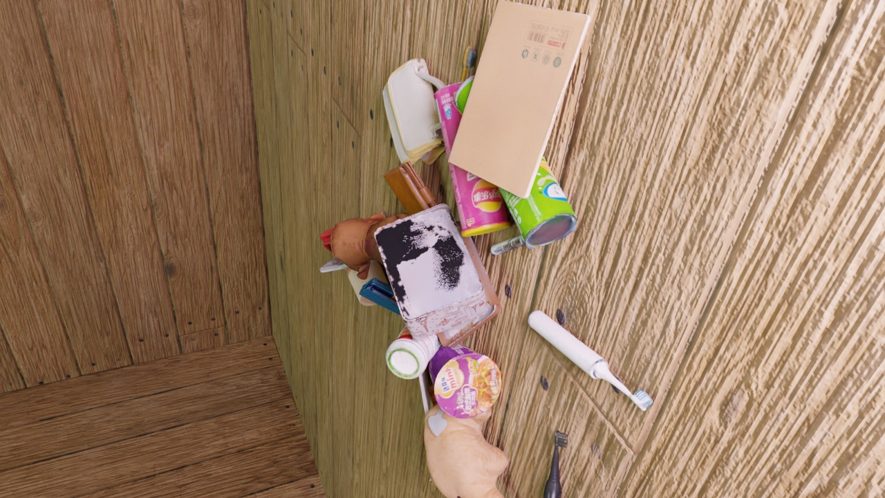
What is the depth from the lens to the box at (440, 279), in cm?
101.8
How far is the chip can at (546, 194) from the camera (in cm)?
79.9
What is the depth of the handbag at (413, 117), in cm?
107.0
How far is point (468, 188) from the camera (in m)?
0.873
